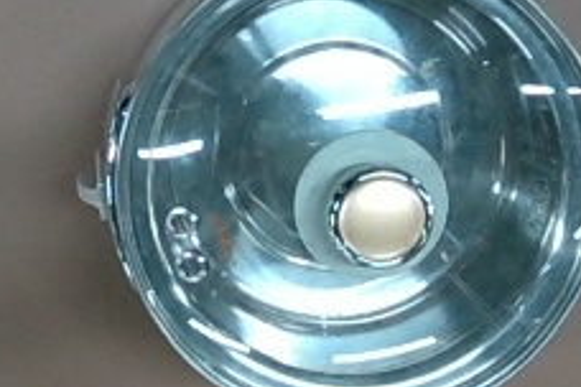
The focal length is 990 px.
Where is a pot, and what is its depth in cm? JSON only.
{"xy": [350, 184], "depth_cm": 43.1}
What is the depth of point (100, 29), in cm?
59.3
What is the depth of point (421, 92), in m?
0.576
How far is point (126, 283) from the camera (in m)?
0.616
